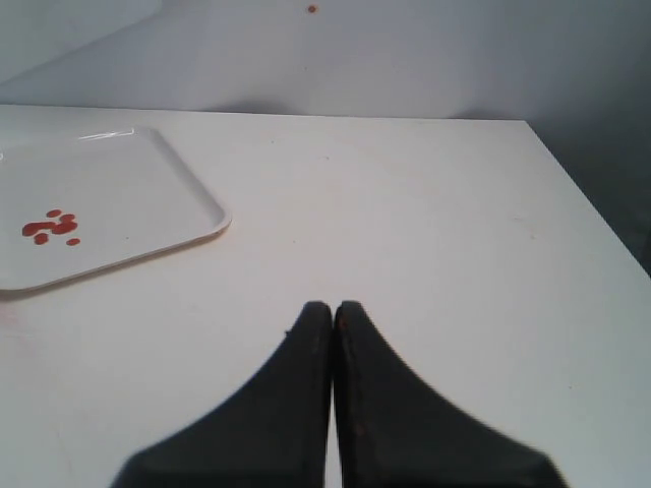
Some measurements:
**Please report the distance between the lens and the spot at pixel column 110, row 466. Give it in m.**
From the viewpoint of this photo, the spot at pixel column 110, row 466 is 0.27m away.

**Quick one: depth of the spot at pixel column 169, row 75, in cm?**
From where the picture was taken, the spot at pixel column 169, row 75 is about 67cm away.

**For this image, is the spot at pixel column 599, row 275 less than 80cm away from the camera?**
yes

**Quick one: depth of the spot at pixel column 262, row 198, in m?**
The distance between the lens and the spot at pixel column 262, row 198 is 0.50m.

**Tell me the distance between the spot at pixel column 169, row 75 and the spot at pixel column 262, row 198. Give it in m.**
Measured in 3D, the distance from the spot at pixel column 169, row 75 to the spot at pixel column 262, row 198 is 0.28m.

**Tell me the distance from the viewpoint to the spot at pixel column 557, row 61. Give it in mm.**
The camera sees the spot at pixel column 557, row 61 at a depth of 658mm.

